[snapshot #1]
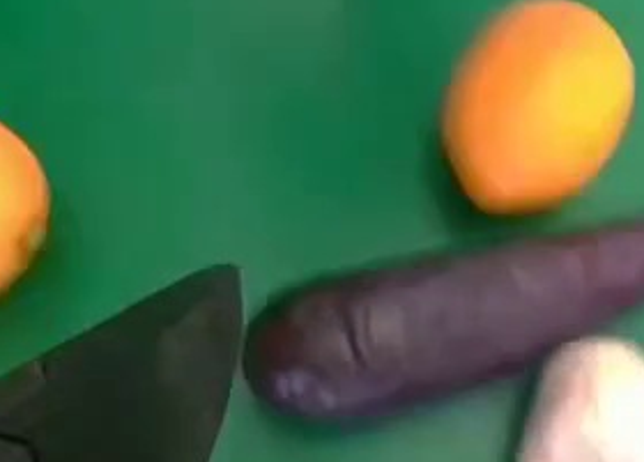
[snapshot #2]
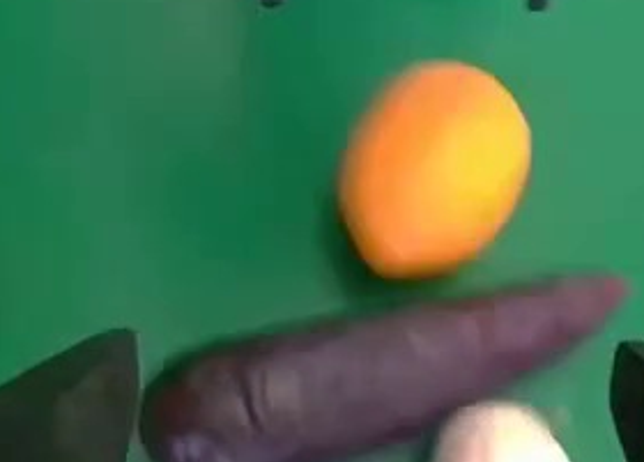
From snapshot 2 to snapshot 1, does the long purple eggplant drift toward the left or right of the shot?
Right

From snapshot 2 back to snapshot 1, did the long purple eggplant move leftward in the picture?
No

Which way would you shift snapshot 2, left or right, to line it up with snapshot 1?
Right

